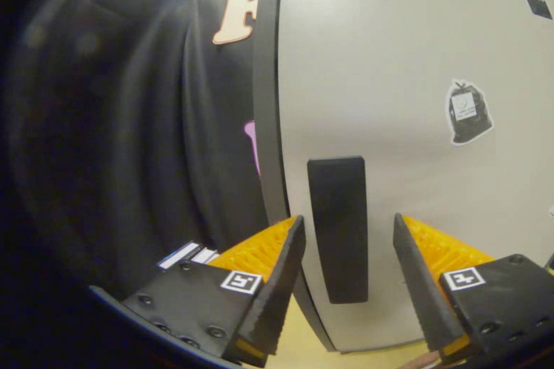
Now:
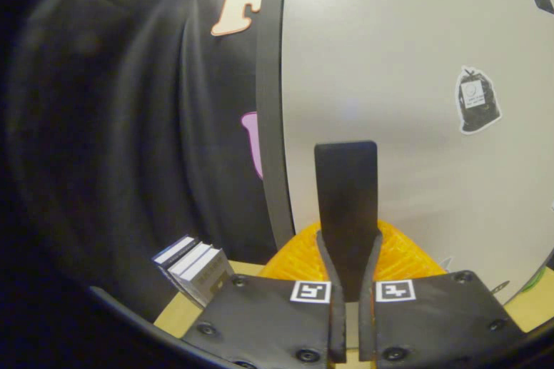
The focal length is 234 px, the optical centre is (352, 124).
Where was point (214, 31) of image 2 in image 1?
[216, 39]
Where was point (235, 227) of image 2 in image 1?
[239, 233]
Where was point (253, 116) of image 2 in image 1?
[253, 126]
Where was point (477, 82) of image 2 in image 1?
[468, 94]
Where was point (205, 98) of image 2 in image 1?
[208, 107]
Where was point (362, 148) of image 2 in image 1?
[350, 164]
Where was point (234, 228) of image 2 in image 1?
[238, 234]
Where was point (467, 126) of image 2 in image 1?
[458, 138]
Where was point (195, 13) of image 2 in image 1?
[197, 22]
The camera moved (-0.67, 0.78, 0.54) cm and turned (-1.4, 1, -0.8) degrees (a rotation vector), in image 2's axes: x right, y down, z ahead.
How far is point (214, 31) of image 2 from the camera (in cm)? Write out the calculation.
Same point in image 1: (216, 39)
Lens distortion: too large to triangulate
Estimated depth ~ 64.4 cm
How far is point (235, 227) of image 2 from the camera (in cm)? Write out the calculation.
Same point in image 1: (239, 233)
Lens distortion: too large to triangulate
Estimated depth ~ 65.3 cm
